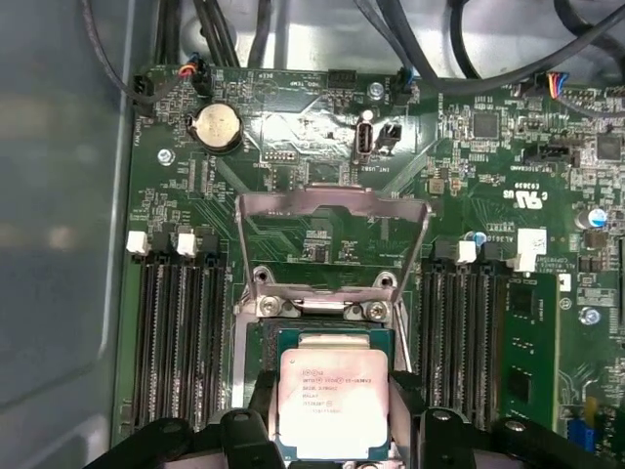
The spot at <520, 149> has a depth from the camera of 7.0 inches.
In camera coordinates, the board at <292, 137> has a depth of 7.0 inches.
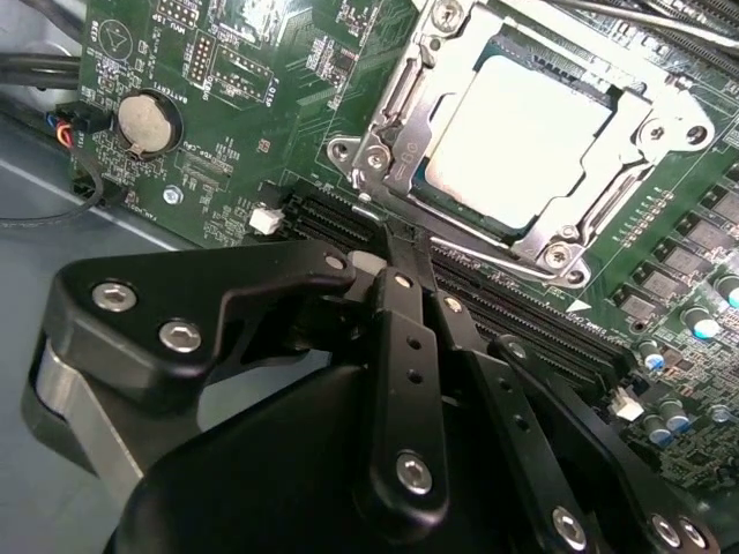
The motherboard at <232, 104> has a depth from the camera of 6.2 inches.
In camera coordinates, the spot at <126, 375> has a depth of 2.6 inches.
